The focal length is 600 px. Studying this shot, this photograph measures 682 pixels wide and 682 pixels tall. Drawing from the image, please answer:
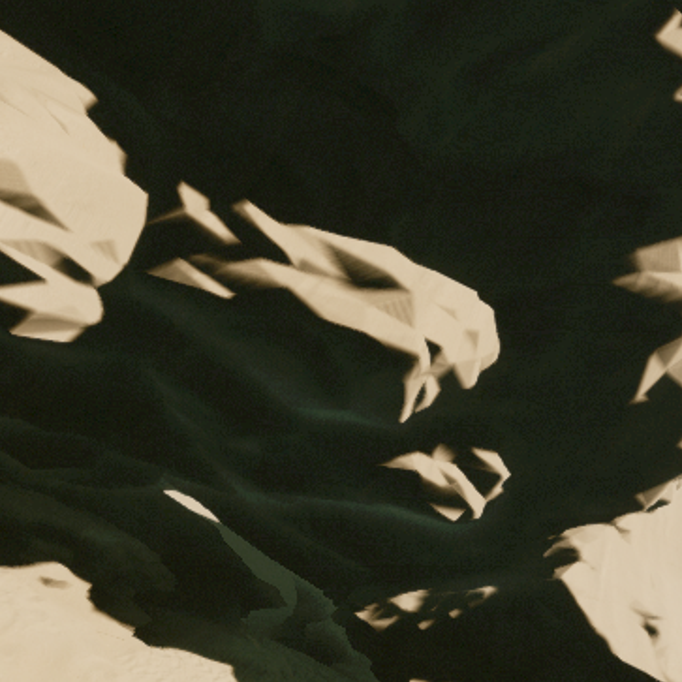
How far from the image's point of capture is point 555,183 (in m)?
14.0

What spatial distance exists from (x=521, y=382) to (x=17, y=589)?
1230 centimetres

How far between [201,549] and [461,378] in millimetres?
11442

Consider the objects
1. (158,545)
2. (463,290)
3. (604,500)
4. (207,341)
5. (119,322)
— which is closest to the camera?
(463,290)

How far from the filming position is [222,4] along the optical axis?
1599 cm

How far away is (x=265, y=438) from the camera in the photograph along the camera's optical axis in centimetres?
1549

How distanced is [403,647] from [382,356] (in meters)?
7.70

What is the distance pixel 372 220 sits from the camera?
14.3 m

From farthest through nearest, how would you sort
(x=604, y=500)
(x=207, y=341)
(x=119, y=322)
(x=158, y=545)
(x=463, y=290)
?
(x=158, y=545), (x=604, y=500), (x=207, y=341), (x=119, y=322), (x=463, y=290)

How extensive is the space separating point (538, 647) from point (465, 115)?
12.8m

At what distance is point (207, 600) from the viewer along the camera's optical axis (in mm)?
18605

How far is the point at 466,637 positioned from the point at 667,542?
278 inches

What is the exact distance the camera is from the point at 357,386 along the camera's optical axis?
1291cm

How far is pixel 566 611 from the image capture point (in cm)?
1285

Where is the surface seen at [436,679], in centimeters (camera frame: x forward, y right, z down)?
(1271, 218, 780)

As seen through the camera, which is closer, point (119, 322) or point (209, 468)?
point (119, 322)

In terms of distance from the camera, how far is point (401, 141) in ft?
49.9

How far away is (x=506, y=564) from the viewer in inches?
667

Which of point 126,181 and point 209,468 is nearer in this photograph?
point 126,181

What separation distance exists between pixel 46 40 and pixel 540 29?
9927mm

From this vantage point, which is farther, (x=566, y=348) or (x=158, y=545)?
(x=158, y=545)

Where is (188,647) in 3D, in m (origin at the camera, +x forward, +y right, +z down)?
(16.11, -4.11, 8.40)

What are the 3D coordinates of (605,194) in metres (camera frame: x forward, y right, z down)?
(13.71, 6.13, -3.31)
